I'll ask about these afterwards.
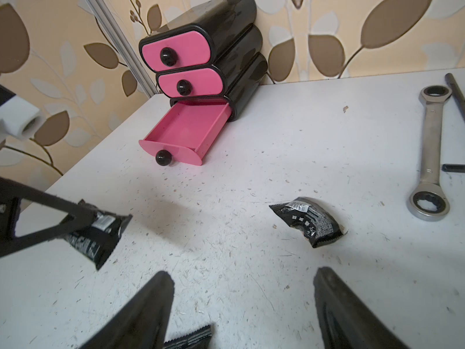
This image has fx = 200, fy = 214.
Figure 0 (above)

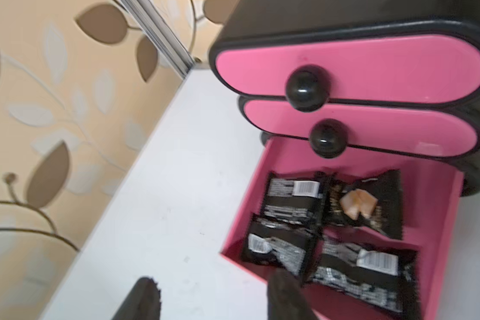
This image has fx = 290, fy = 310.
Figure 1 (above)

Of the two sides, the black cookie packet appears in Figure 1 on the right.
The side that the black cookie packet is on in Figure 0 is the right.
